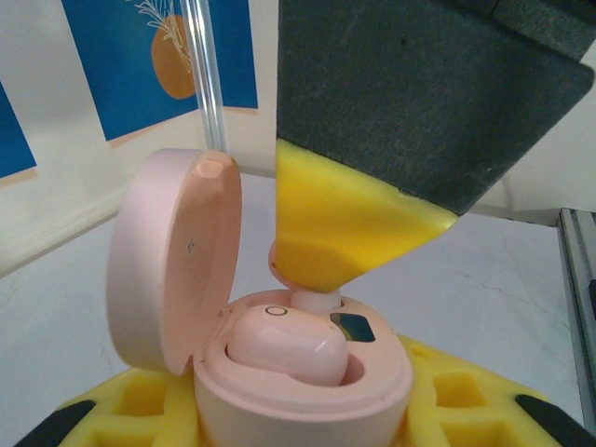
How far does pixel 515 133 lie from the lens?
0.202ft

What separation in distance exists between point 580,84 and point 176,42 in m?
0.83

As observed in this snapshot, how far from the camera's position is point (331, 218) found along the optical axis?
0.223 feet

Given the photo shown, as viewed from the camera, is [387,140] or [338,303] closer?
[387,140]

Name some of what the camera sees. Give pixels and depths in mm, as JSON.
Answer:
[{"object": "charging case", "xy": [304, 390], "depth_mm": 53}]

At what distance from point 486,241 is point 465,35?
556 millimetres

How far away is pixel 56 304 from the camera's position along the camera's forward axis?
0.47 meters

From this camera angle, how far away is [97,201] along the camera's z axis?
66.1 cm

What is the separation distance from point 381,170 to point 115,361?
16.35 inches

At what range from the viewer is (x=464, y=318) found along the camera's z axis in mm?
417

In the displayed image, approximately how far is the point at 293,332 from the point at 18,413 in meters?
0.42

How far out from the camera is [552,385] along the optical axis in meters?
0.34

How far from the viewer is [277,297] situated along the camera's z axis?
0.09 m

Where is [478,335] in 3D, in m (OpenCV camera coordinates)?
(0.194, 0.122, 0.393)

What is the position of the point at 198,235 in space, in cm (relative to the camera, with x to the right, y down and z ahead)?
(-2.0, 0.2, 7.2)

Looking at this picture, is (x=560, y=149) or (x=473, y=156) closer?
(x=473, y=156)

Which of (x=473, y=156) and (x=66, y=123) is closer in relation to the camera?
(x=473, y=156)

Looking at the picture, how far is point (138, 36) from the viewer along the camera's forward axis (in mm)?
672
